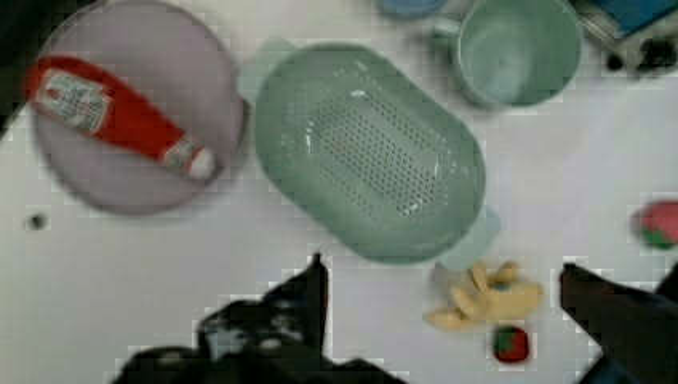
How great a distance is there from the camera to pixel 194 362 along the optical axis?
95 millimetres

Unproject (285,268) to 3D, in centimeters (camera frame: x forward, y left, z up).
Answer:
(57.0, 7.0, -9.4)

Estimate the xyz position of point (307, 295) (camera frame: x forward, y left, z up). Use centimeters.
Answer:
(12.8, 1.0, -2.8)

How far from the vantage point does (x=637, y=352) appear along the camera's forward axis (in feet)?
0.421

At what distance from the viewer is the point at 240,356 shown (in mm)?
104

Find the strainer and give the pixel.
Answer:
(368,152)

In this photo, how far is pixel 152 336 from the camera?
22.32 inches

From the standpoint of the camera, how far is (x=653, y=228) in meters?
0.572

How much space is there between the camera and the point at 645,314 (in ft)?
0.412

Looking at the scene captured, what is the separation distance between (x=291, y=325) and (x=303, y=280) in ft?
0.085

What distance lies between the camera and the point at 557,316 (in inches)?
22.88

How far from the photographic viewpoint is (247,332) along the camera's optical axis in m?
0.108

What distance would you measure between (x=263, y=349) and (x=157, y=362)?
0.020m
